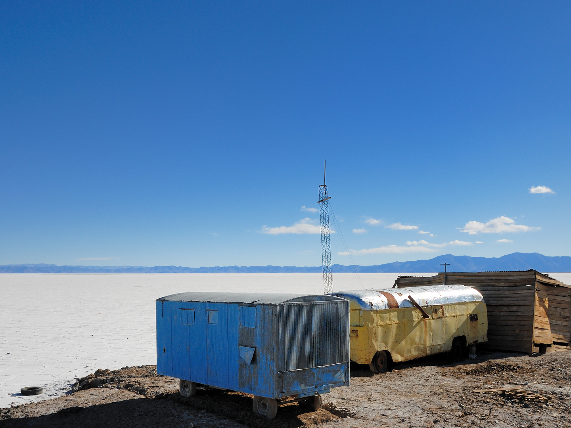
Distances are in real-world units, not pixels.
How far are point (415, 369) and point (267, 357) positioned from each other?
7195 millimetres

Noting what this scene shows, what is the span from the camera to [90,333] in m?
20.3

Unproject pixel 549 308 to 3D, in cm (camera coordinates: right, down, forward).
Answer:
(927, 336, 1650)

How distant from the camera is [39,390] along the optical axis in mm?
10711

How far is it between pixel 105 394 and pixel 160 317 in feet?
7.10

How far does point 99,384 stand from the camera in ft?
35.9

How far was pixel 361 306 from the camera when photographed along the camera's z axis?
12304 millimetres

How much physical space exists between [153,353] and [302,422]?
9552mm

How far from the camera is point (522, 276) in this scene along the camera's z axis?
1636 centimetres

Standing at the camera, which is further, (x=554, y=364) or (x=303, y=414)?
(x=554, y=364)

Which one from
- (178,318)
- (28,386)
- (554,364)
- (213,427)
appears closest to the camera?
(213,427)

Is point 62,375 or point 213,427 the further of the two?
point 62,375

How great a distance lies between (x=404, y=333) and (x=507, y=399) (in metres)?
3.59

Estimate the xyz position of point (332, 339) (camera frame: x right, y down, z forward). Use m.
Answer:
(0.87, 2.34, 8.50)

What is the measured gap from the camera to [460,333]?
14.9m

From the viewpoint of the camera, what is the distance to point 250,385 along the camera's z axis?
7.78 metres

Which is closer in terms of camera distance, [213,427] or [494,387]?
[213,427]

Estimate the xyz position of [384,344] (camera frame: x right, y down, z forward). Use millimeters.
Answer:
(2703, 3589, 12610)

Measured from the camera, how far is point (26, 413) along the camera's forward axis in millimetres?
8407

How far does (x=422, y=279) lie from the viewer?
739 inches

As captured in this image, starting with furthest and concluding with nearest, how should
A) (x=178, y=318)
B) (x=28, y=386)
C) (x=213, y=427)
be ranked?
1. (x=28, y=386)
2. (x=178, y=318)
3. (x=213, y=427)

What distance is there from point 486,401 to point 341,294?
14.7 feet

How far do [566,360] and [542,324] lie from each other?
7.18ft
